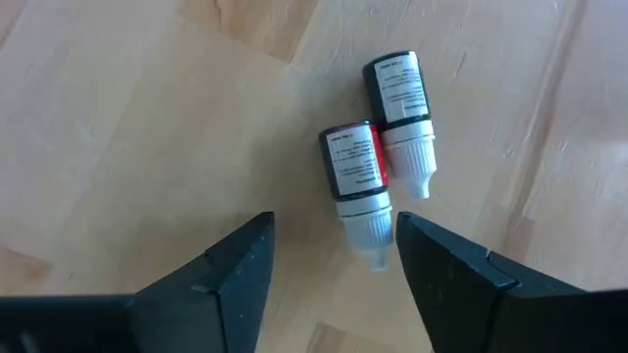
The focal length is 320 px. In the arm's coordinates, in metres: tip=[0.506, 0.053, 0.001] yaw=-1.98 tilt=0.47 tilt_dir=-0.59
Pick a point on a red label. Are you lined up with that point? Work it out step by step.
Red label: at (355, 167)
Where the gripper would land: (344, 230)
Offset right in the image ≈ 0.001 m
Offset up in the image ≈ 0.020 m
Image right, in the arm's axes = (cos(yaw), sin(yaw)) = (cos(-1.98), sin(-1.98)) = (-0.398, -0.917)
Image up, in the arm's axes = (-sin(yaw), cos(yaw)) = (0.917, -0.398)
Move = offset right × image right + offset up × image up = 0.001 × (-0.398, -0.917) + 0.020 × (0.917, -0.398) = (0.018, -0.009) m
New position = tip + move = (0.506, 0.053) + (0.018, -0.009) = (0.524, 0.044) m
Distance to move = √(0.018² + (-0.009)²) = 0.02012 m
Lined up (within 0.02 m)? 0.02012 ≥ 0.02, so no
